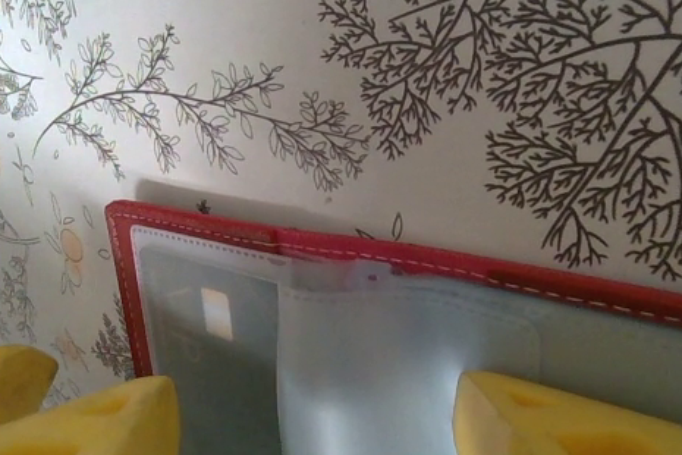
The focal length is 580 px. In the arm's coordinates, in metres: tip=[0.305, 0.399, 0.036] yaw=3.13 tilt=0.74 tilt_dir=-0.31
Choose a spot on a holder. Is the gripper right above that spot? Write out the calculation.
Holder: at (424, 253)
Going straight down, the gripper lands at: (368, 363)
Offset right in the image ≈ 0.008 m
Offset up in the image ≈ 0.021 m
Image right, in the arm's axes = (cos(yaw), sin(yaw)) = (cos(3.13), sin(3.13)) = (-1.000, 0.012)
Image up, in the arm's axes = (-sin(yaw), cos(yaw)) = (-0.012, -1.000)
Move = offset right * image right + offset up * image up = 0.008 * (-1.000, 0.012) + 0.021 * (-0.012, -1.000) = (-0.008, -0.021) m
New position = tip + move = (0.305, 0.399) + (-0.008, -0.021) = (0.297, 0.378) m
Distance to move = sqrt((-0.008)^2 + (-0.021)^2) = 0.022 m
Lined up (within 0.02 m)? 0.022 >= 0.02, so no
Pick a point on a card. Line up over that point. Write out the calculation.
Card: at (211, 388)
Going straight down, the gripper lands at: (368, 363)
Offset right in the image ≈ -0.049 m
Offset up in the image ≈ -0.027 m
Image right, in the arm's axes = (cos(yaw), sin(yaw)) = (cos(3.13), sin(3.13)) = (-1.000, 0.012)
Image up, in the arm's axes = (-sin(yaw), cos(yaw)) = (-0.012, -1.000)
Move = offset right * image right + offset up * image up = -0.049 * (-1.000, 0.012) + (-0.027) * (-0.012, -1.000) = (0.049, 0.026) m
New position = tip + move = (0.305, 0.399) + (0.049, 0.026) = (0.354, 0.425) m
Distance to move = sqrt(0.049^2 + 0.026^2) = 0.055 m
Lined up before the move (within 0.02 m)? 0.055 >= 0.02, so no
